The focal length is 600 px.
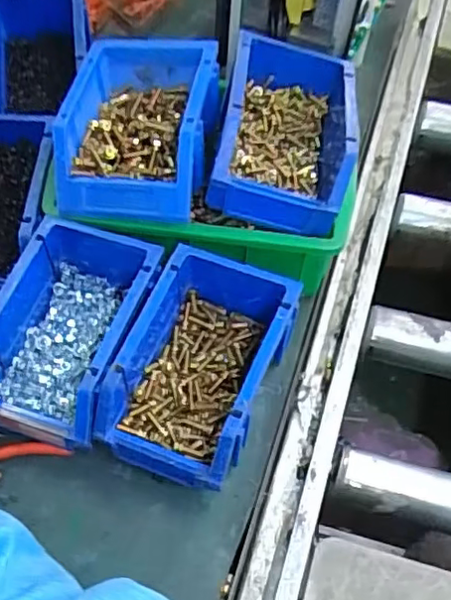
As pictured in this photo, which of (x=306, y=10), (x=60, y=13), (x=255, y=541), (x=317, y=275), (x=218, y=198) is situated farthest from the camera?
(x=60, y=13)

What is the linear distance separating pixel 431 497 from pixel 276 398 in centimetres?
14.8

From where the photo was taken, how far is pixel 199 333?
48.7 centimetres

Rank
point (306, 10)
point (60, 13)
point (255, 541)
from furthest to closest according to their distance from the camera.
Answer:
1. point (60, 13)
2. point (306, 10)
3. point (255, 541)

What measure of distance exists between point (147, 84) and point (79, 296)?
190mm

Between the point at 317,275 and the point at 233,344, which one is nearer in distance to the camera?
the point at 233,344

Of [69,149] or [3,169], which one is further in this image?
[3,169]

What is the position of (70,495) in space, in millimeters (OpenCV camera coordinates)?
(-116, 146, 424)

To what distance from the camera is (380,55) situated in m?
0.728

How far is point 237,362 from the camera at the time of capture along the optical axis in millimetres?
474

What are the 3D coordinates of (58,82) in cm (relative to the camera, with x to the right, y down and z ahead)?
(-17.1, -21.2, 65.8)

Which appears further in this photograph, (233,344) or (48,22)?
(48,22)

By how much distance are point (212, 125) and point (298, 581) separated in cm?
39.1

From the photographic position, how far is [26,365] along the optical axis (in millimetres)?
457

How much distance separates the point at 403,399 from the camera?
1.405m

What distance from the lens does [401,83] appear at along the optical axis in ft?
2.493

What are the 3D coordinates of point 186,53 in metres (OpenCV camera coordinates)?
(-0.033, -0.189, 0.529)

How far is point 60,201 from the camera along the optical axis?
0.488 metres

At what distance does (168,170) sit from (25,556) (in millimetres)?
303

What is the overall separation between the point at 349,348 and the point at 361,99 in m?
0.284

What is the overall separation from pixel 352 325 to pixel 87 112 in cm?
28.2

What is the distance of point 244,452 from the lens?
443mm

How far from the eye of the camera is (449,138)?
2.490ft
